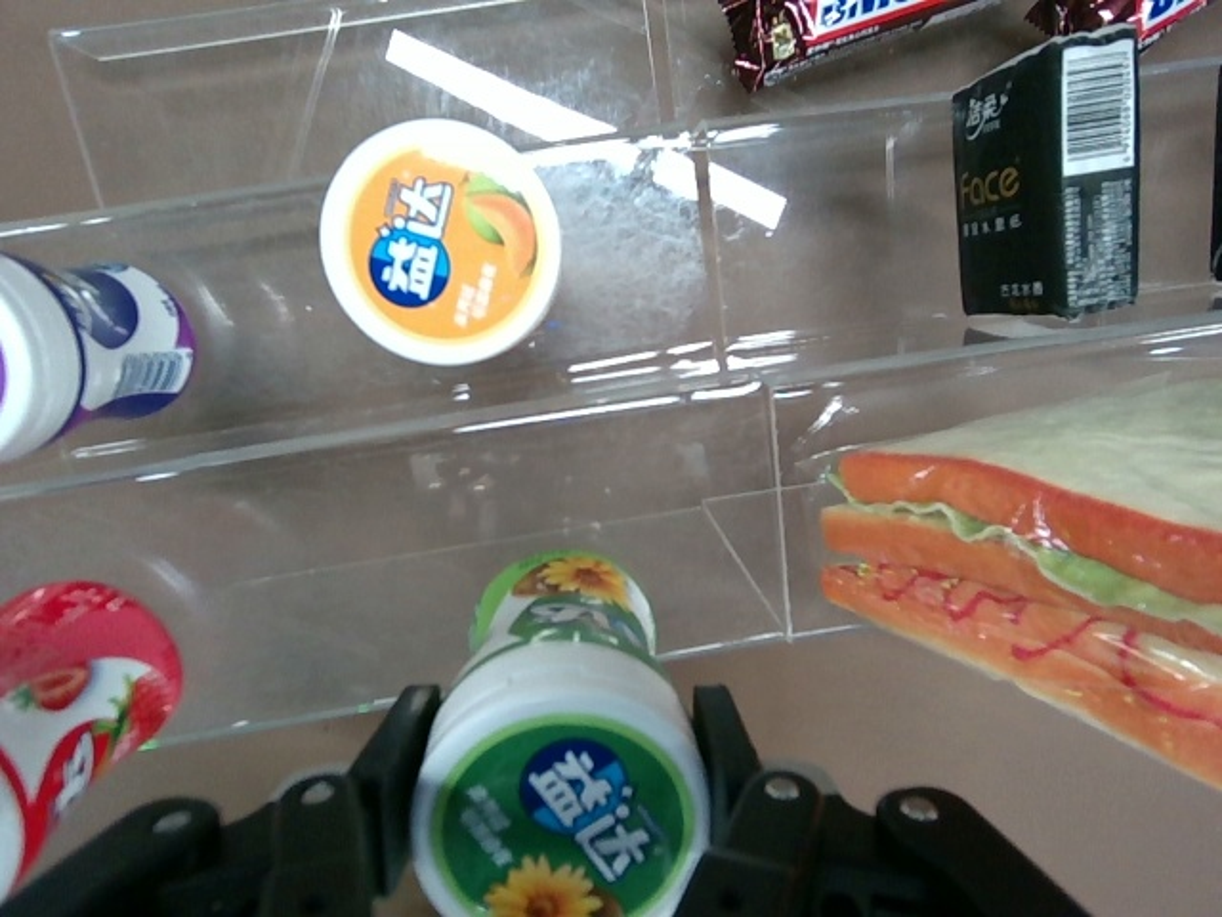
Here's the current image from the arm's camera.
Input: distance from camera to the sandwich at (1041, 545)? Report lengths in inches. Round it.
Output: 6in
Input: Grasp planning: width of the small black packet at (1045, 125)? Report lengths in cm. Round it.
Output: 5cm
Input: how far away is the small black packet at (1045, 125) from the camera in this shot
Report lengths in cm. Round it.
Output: 20cm
